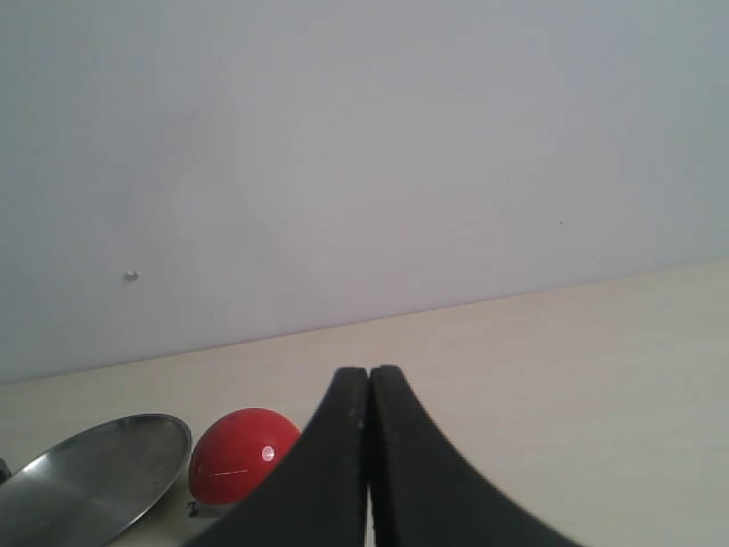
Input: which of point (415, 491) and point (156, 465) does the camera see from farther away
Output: point (156, 465)
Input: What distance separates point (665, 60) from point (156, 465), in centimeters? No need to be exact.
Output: 63
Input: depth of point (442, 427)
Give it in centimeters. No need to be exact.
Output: 47
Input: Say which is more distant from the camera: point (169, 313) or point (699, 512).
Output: point (169, 313)
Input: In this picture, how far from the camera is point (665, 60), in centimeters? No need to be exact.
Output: 57
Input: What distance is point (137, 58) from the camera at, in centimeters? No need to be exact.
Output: 61
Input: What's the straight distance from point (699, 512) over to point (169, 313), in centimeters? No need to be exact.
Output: 61
